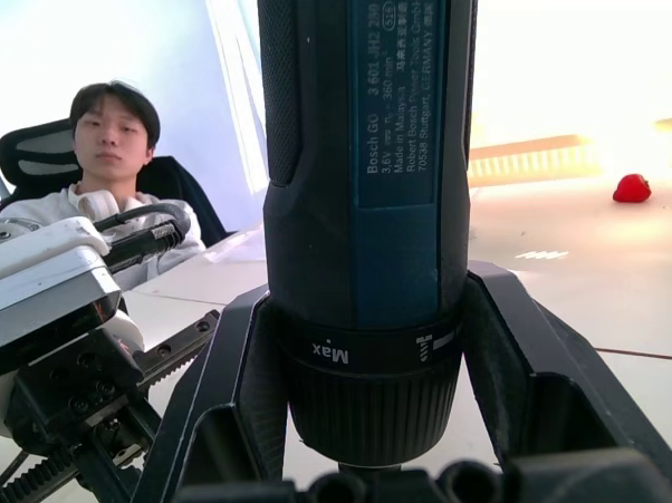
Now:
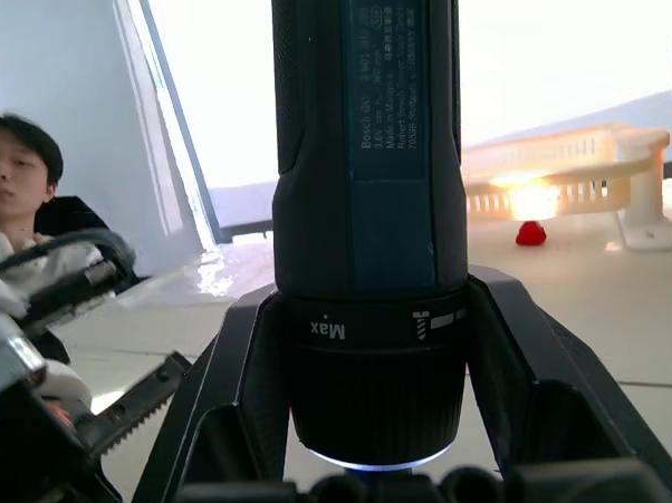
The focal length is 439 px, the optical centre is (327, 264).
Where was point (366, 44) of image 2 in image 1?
moved
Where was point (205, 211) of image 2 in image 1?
hidden
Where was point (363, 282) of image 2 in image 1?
moved
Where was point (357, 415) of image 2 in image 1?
moved
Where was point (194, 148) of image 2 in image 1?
hidden
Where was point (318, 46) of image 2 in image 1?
on the gripper
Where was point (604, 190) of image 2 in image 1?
out of view
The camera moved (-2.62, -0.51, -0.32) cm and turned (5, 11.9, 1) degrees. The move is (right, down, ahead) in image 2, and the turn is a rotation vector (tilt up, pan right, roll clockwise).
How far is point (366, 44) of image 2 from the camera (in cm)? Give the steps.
Same point in image 1: it moved, so can't triangulate
Depth by eye ≈ 6.7 cm
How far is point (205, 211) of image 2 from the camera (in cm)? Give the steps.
Same point in image 1: hidden, so can't triangulate
Depth by eye ≈ 113.5 cm
